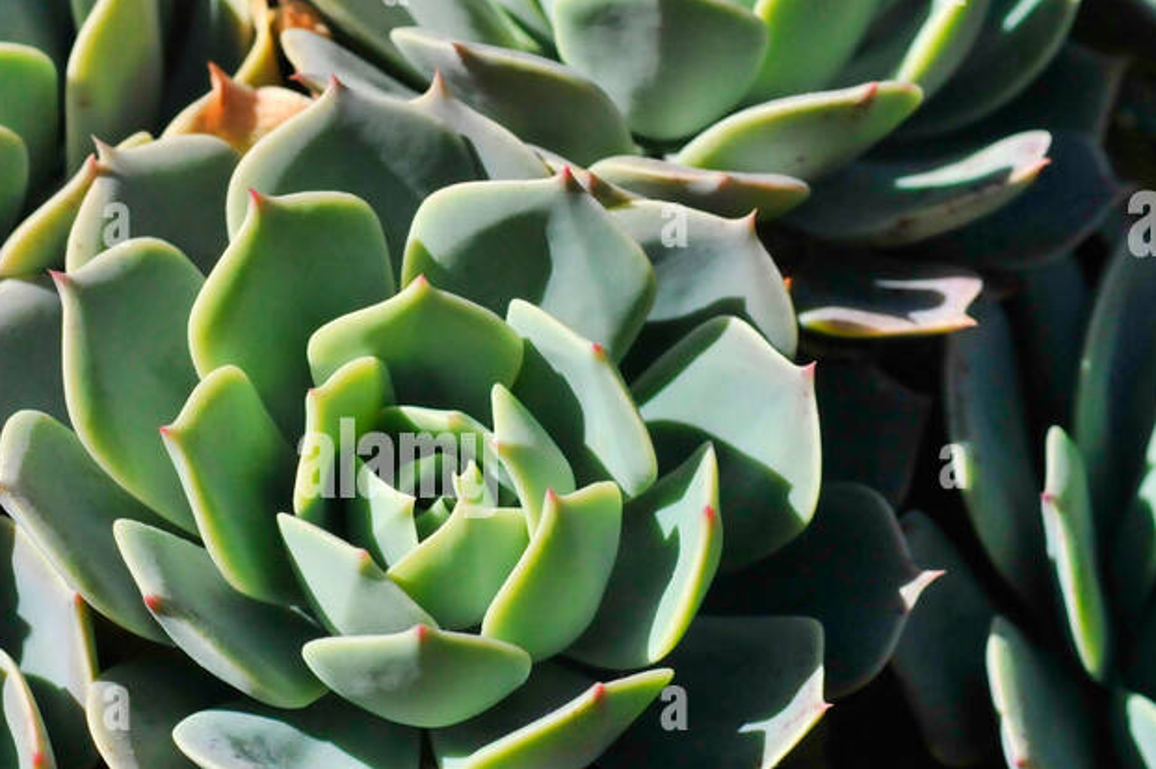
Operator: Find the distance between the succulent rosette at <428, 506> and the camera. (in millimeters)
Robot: 352 mm
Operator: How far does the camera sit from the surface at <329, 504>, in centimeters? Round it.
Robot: 35 cm
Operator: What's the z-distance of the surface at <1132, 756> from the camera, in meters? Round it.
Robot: 0.37 m
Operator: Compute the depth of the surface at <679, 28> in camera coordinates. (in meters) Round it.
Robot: 0.37 m
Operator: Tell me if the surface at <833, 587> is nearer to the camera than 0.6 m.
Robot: Yes
